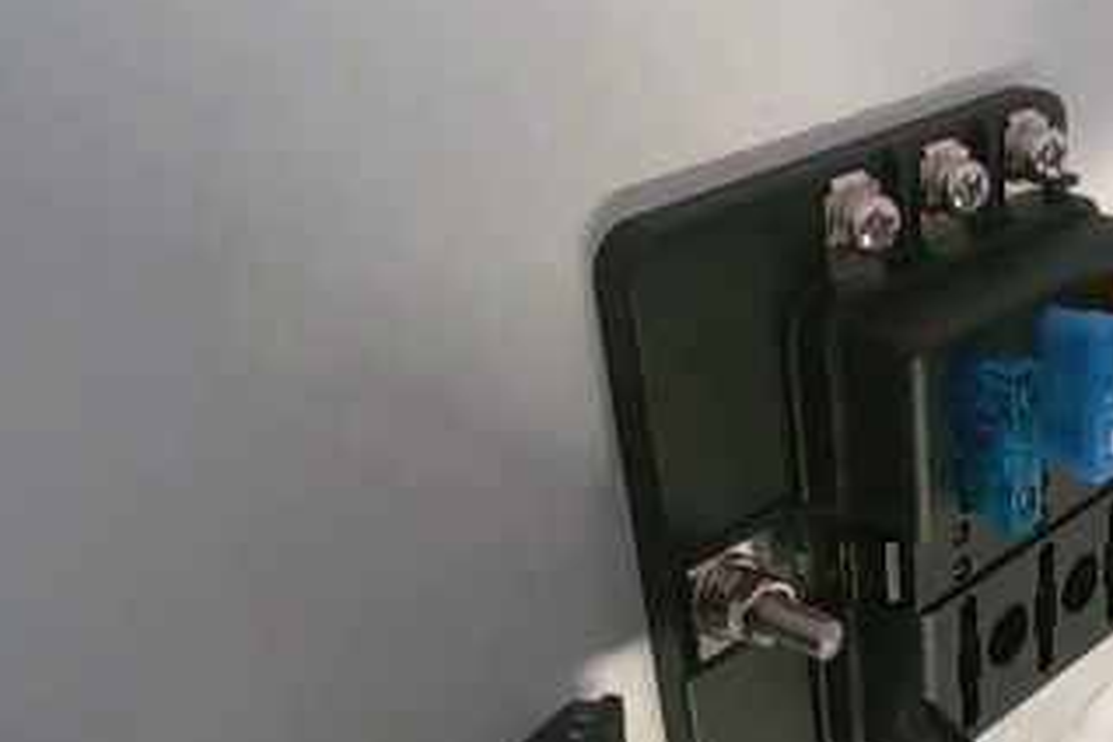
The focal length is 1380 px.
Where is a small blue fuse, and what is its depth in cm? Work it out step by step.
Location: (1083, 341)
Edges: (1085, 313), (1085, 477)
Apparent size = 477 - 313 = 164 px
Actual size: about 1.8 cm
Distance from the camera = focal length * actual size / apparent size = 1380 * 1.8 / 164 = 15.1 cm
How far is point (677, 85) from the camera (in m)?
0.132
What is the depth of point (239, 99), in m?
0.104
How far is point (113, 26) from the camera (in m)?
0.096
